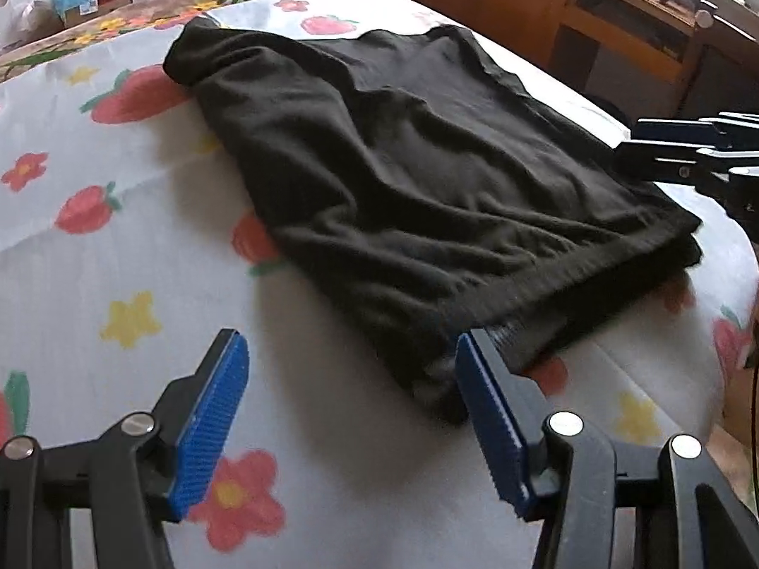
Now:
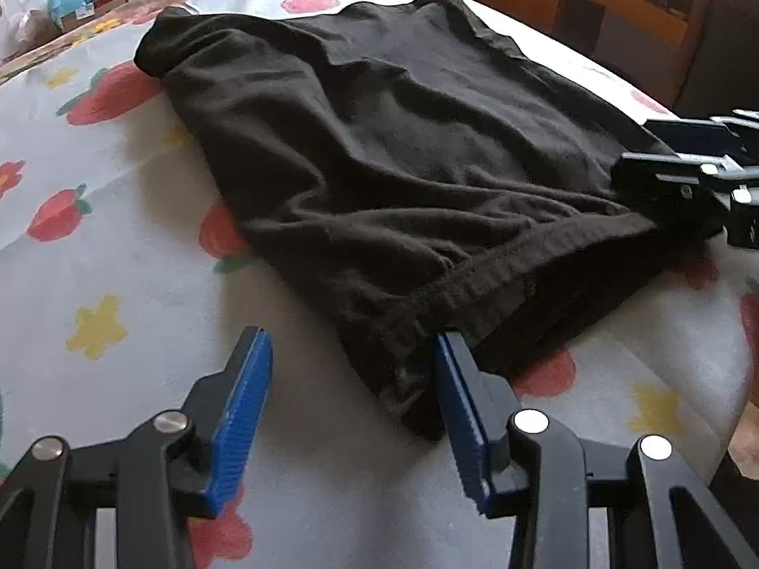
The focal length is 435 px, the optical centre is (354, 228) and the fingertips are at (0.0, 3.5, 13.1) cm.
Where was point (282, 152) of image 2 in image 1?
[314, 169]
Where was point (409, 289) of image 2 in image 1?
[436, 302]
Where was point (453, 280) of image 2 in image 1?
[475, 298]
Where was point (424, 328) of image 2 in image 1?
[451, 338]
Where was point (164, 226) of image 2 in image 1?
[196, 229]
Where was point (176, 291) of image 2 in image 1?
[211, 291]
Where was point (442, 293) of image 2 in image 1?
[466, 307]
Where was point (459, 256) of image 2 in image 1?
[477, 276]
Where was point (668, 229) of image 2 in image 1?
[653, 260]
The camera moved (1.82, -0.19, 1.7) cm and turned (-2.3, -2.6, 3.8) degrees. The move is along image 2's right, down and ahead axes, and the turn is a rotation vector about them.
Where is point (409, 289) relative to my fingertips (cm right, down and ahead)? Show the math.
Same point in image 1: (436, 302)
Lens distortion: small
With the camera's turn undone = (436, 302) rotated by (2.3, 2.6, -3.8) degrees = (460, 279)
Shift in x = 460 - 409 = 51 px
Pixels from centre = 460 - 354 = 106 px
Depth = (focal length * move right - pixels from centre * move ahead) / shift = (435 * 1.82 - 106 * 1.7) / 51 = (791.7 - 180.2) / 51 = 611.5 / 51 = 12.0 cm
Right of the camera = (x - centre x) * depth / focal length = (409 - 354) * 12.0 / 435 = 1.5 cm
Down from the camera = (y - centre y) * depth / focal length = (289 - 228) * 12.0 / 435 = 1.7 cm
Offset = (right, down, depth) - fingertips = (1.5, 1.7, 12.0) - (0.0, 3.5, 13.1) = (1.5, -1.8, -1.1) cm
Between the fingers? no
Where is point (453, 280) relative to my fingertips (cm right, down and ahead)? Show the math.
Same point in image 1: (475, 298)
Lens distortion: small
With the camera's turn undone = (475, 298) rotated by (2.3, 2.6, -3.8) degrees = (500, 272)
Shift in x = 500 - 453 = 47 px
Pixels from centre = 500 - 354 = 146 px
Depth = (focal length * move right - pixels from centre * move ahead) / shift = (435 * 1.82 - 146 * 1.7) / 47 = (791.7 - 248.2) / 47 = 543.5 / 47 = 11.6 cm
Right of the camera = (x - centre x) * depth / focal length = (453 - 354) * 11.6 / 435 = 2.6 cm
Down from the camera = (y - centre y) * depth / focal length = (280 - 228) * 11.6 / 435 = 1.4 cm
Offset = (right, down, depth) - fingertips = (2.6, 1.4, 11.6) - (0.0, 3.5, 13.1) = (2.6, -2.1, -1.5) cm
Between the fingers? no
